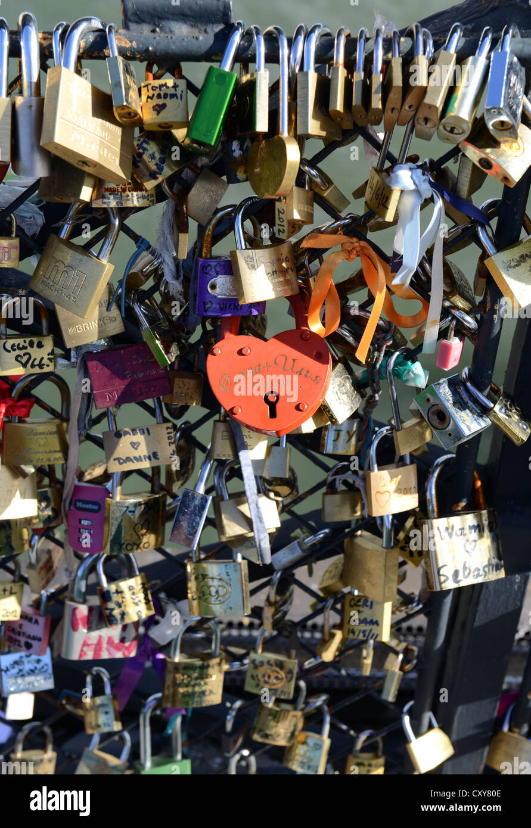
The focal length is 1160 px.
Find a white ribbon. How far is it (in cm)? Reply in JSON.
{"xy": [416, 242], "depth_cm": 71.8}
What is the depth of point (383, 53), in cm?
68.9
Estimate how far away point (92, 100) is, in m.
0.681
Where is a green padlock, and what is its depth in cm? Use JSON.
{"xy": [214, 99], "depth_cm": 68.4}
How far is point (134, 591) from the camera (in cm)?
87.9
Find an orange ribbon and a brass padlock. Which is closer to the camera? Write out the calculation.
Orange ribbon: pixel (373, 284), depth: about 75.2 cm
Brass padlock: pixel (84, 117), depth: about 67.8 cm
Comparison: 67.8 < 75.2
Answer: brass padlock
